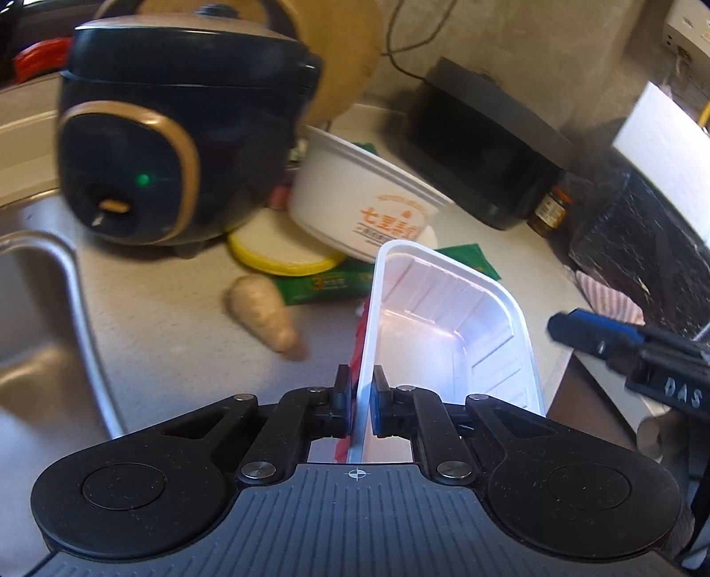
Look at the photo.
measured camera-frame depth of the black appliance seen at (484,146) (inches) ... 20.0
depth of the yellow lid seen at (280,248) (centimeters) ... 26.4
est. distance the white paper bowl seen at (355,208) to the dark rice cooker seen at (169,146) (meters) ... 0.135
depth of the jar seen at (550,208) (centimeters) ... 65.3
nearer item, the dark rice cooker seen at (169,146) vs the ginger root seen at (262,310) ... dark rice cooker
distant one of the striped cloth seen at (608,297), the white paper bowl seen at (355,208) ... striped cloth
